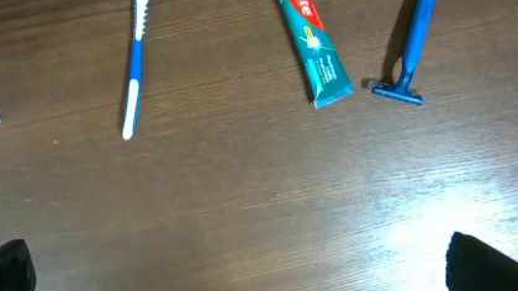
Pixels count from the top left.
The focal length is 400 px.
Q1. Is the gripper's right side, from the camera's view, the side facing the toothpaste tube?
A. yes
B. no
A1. A. yes

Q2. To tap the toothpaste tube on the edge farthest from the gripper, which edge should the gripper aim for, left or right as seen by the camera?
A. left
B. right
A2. B. right

